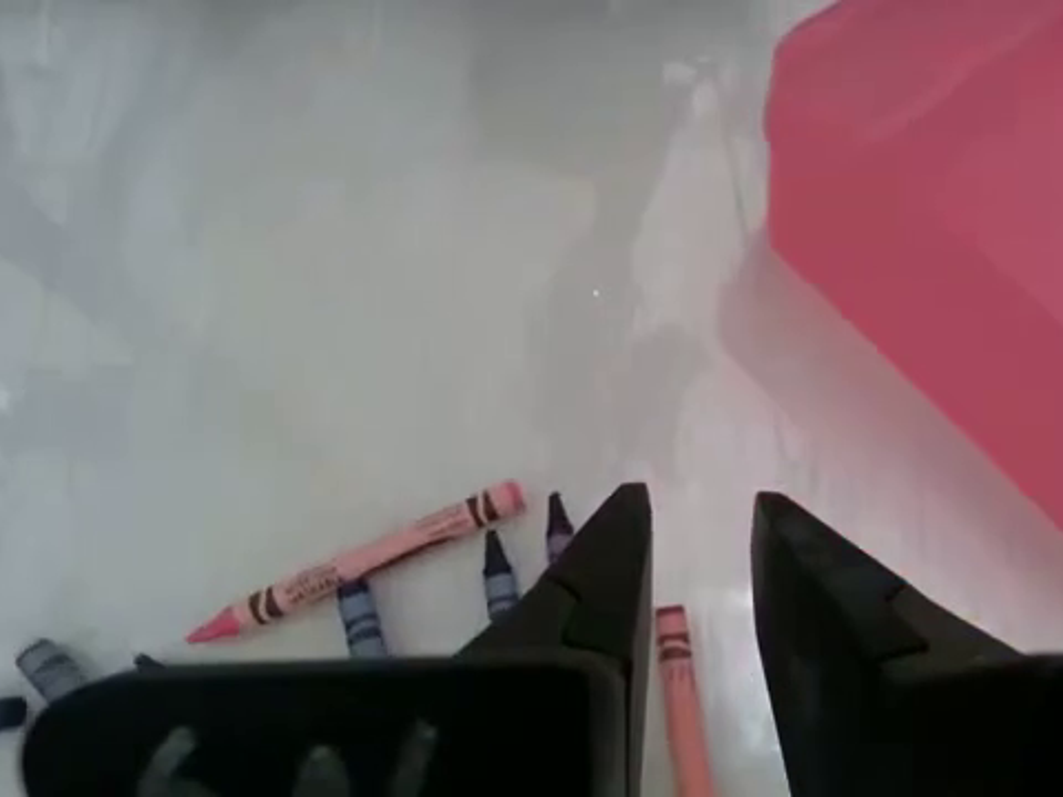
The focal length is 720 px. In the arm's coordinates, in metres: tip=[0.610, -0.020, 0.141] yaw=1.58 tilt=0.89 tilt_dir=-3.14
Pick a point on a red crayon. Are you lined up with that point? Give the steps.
Red crayon: pixel (676, 691)
Spot straight below the gripper: (671, 644)
Error right in the image ≈ 0.002 m
Error up in the image ≈ -0.012 m
Image right, in the arm's axes = (cos(yaw), sin(yaw)) = (cos(1.58), sin(1.58)) = (-0.009, 1.000)
Image up, in the arm's axes = (-sin(yaw), cos(yaw)) = (-1.000, -0.009)
Move = error right · image right + error up · image up = 0.002 · (-0.009, 1.000) + (-0.012) · (-1.000, -0.009) = (0.012, 0.002) m
Goal = tip + move = (0.610, -0.020) + (0.012, 0.002) = (0.622, -0.018) m
Length of the move = √(0.012² + 0.002²) = 0.012 m
Lined up (within 0.02 m)? 0.012 < 0.02, so yes
